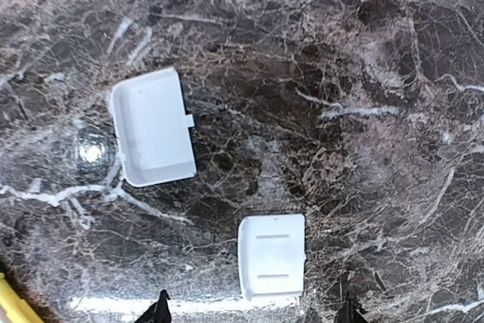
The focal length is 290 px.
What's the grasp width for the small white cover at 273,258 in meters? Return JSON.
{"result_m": 0.037}

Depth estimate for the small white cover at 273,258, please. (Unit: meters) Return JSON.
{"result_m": 0.150}

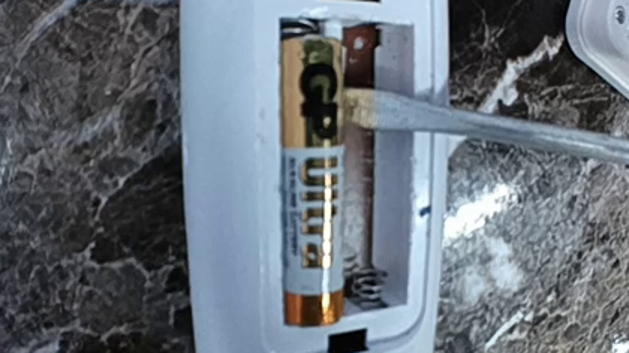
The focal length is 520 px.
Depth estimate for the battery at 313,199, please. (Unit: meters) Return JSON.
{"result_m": 0.072}

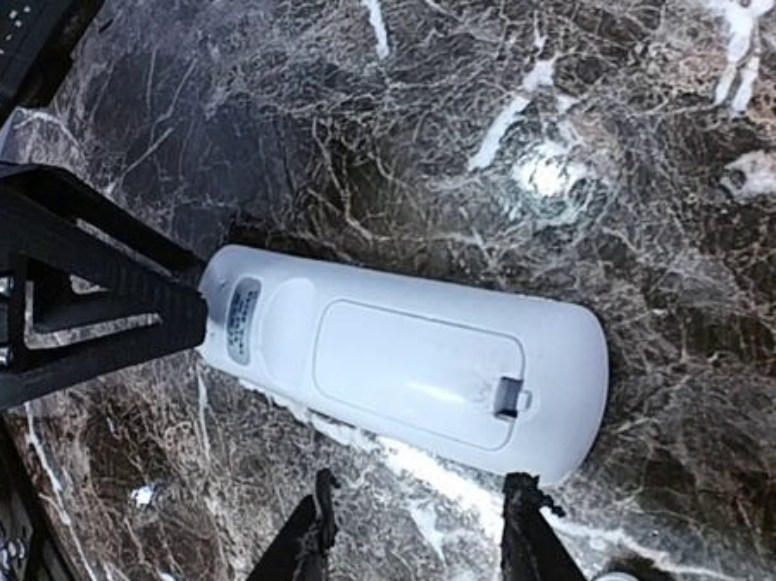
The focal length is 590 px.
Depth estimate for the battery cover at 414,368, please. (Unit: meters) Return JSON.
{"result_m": 0.142}

